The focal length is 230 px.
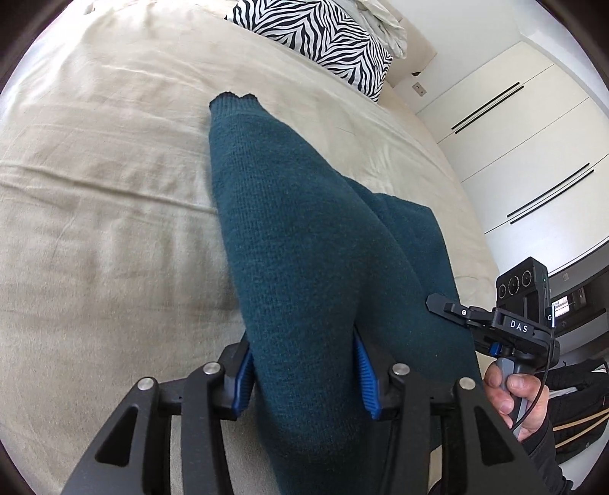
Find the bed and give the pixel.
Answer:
(95, 190)

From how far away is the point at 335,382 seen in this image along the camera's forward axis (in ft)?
0.269

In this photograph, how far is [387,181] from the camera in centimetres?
33.5

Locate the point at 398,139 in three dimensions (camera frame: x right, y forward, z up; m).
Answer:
(0.246, 0.516, 0.322)

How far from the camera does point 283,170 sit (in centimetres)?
10.3

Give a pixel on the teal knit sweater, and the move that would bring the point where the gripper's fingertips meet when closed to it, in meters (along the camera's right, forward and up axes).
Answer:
[300,243], offset (-0.001, -0.037, 0.042)

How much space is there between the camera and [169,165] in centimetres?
12.5

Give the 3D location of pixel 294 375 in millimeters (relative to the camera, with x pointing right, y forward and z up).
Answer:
(-4, 78, -41)

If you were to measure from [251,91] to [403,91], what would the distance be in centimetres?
246.0

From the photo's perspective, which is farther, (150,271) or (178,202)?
(178,202)

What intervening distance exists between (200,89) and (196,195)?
0.142 meters

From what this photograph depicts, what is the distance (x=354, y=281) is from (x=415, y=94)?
270.4 centimetres

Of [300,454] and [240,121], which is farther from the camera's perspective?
[240,121]

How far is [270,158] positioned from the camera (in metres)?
0.105

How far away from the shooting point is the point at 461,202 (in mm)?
738

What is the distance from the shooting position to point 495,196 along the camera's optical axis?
1.398m

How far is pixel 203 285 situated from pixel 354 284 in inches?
2.97

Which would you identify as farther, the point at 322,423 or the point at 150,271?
the point at 150,271

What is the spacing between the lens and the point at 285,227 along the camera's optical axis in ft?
0.308
